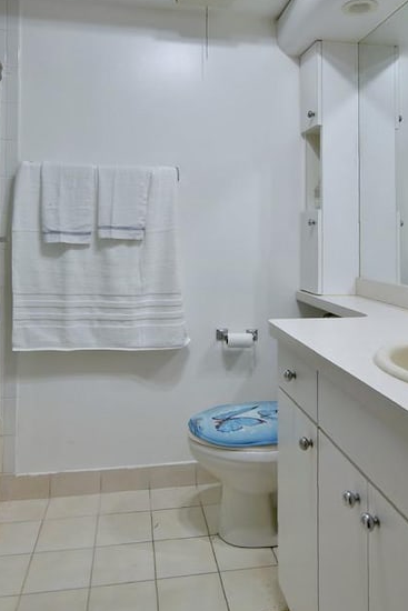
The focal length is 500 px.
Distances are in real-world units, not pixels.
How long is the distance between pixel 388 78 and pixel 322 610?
176 cm

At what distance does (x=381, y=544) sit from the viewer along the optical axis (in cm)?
89

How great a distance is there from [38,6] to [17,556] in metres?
2.11

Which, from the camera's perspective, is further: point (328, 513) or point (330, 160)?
point (330, 160)

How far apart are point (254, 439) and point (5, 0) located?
2.01m

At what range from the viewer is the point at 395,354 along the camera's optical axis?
1120 mm

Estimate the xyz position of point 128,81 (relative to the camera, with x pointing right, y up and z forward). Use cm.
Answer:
(-33, 98, 206)

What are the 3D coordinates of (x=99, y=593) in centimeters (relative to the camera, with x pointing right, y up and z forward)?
(-31, -85, 168)

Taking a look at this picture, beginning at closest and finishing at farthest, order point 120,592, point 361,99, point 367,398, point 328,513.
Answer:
1. point 367,398
2. point 328,513
3. point 120,592
4. point 361,99

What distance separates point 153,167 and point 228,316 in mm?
746

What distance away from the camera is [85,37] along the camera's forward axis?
201 centimetres

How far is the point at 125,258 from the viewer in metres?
2.10

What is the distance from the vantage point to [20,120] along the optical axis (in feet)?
6.67

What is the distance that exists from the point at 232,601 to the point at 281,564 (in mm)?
233

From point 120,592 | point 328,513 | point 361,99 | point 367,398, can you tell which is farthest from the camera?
point 361,99

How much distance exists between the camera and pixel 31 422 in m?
2.23

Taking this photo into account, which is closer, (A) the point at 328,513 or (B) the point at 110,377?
(A) the point at 328,513

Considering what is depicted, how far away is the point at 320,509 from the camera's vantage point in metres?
1.18

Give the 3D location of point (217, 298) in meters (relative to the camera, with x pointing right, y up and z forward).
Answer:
(0.06, 0.04, 2.27)

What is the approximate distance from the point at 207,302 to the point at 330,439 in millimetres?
1208

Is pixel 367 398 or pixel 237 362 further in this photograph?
pixel 237 362

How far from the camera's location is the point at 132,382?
2.27 m

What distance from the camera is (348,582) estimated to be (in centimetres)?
103
